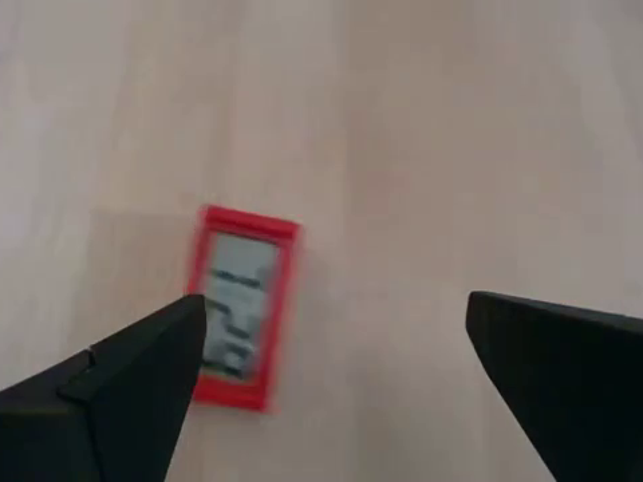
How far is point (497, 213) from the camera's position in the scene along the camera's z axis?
0.603ft

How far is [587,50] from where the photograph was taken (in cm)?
23.0

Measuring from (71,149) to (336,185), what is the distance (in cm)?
10.3

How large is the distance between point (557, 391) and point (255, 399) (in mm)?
82

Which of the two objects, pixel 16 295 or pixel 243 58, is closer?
pixel 16 295

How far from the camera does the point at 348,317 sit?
157mm

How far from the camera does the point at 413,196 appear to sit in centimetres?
18.0

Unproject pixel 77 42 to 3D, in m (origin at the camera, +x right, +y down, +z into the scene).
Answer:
(-0.104, -0.085, 0.179)

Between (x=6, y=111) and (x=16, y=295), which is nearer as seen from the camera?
(x=16, y=295)

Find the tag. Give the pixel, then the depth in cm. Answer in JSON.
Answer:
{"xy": [240, 304], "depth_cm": 14.0}

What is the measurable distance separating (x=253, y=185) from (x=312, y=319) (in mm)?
57

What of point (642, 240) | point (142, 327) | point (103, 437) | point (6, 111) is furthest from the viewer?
point (642, 240)

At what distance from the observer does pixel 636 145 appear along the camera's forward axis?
0.211 meters

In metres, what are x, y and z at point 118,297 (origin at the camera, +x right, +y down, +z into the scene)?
(-0.069, 0.019, 0.145)

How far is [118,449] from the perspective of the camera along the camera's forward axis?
0.065m

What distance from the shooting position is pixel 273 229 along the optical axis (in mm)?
149

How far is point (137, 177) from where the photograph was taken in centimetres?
16.2

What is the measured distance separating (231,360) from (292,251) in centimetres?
4.1
